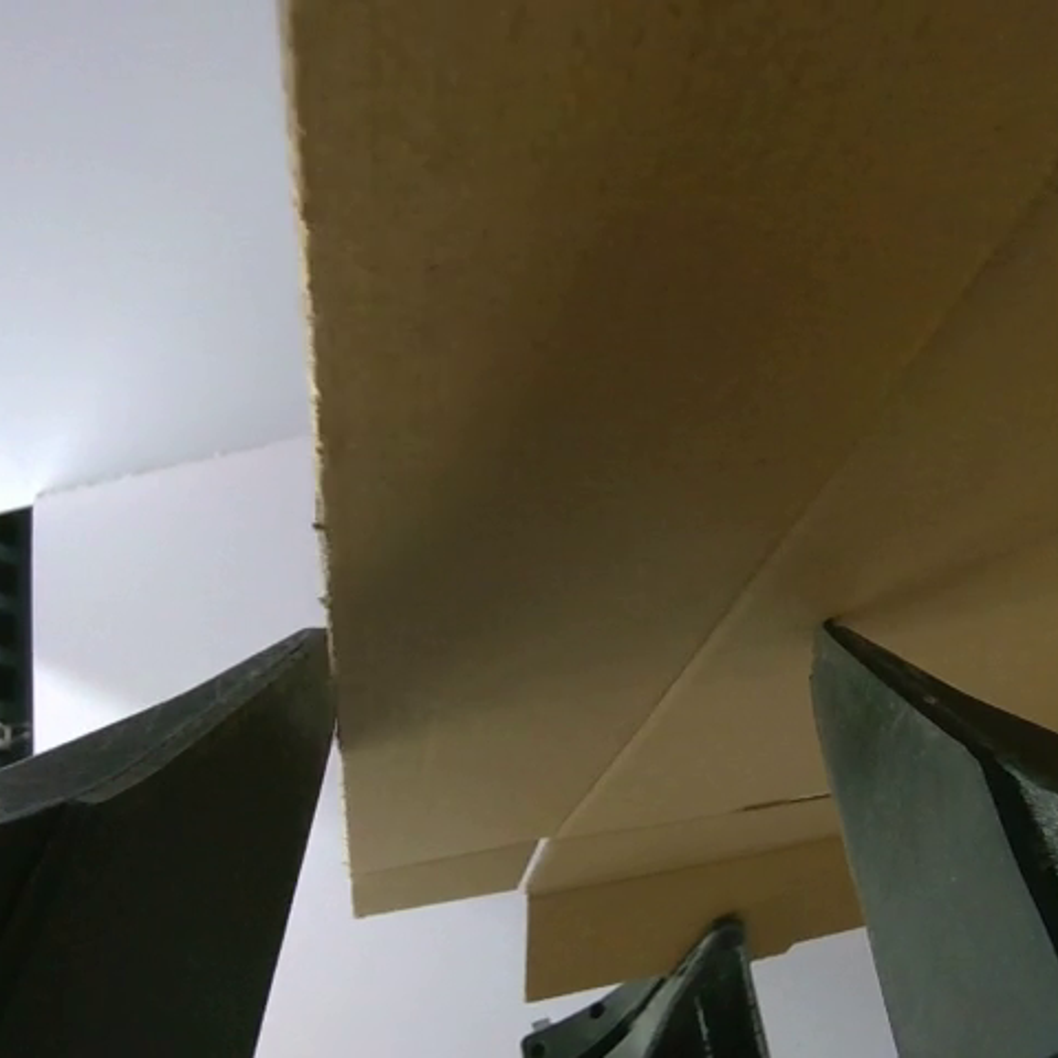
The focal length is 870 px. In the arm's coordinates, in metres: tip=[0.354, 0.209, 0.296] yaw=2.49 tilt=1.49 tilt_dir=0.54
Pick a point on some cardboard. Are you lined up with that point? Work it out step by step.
Cardboard: at (739, 397)
Where the gripper would land if lowered vertically: (724, 620)
Gap right in the picture ≈ -0.049 m
Gap up in the picture ≈ 0.032 m
Picture right, in the arm's axes = (cos(yaw), sin(yaw)) = (cos(2.49), sin(2.49)) = (-0.795, 0.606)
Picture up, in the arm's axes = (-sin(yaw), cos(yaw)) = (-0.606, -0.795)
Move = gap right × picture right + gap up × picture up = -0.049 × (-0.795, 0.606) + 0.032 × (-0.606, -0.795) = (0.020, -0.055) m
Target = tip + move = (0.354, 0.209) + (0.020, -0.055) = (0.374, 0.154) m
Distance to move = √(0.020² + (-0.055)²) = 0.059 m
Lined up (within 0.02 m)? 0.059 ≥ 0.02, so no
